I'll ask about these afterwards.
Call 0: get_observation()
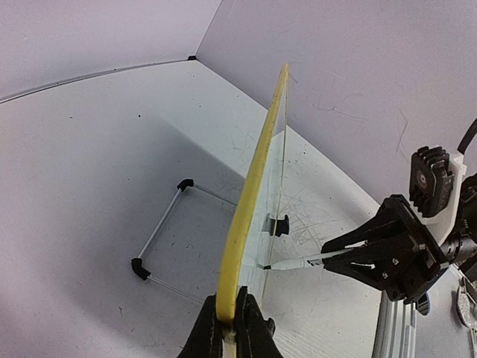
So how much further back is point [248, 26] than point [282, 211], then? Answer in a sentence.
Point [248, 26] is 22.5 centimetres farther back.
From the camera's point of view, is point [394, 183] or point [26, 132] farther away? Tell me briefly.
Probably point [394, 183].
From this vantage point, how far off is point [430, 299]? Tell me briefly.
About 42.5 centimetres.
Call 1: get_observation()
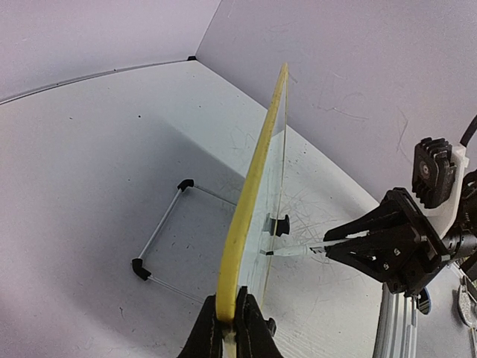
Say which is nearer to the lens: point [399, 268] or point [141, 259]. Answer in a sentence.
I'd say point [399, 268].
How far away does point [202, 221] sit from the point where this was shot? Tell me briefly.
Maybe 33.2 centimetres.
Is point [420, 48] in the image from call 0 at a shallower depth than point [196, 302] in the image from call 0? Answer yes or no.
No
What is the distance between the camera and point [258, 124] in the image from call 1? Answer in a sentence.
The camera is 59.6 centimetres from point [258, 124] in the image from call 1.
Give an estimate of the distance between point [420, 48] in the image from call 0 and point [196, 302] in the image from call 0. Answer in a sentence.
My estimate is 69.0 centimetres.
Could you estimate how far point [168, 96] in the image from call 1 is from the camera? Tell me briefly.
About 50.7 centimetres from the camera.
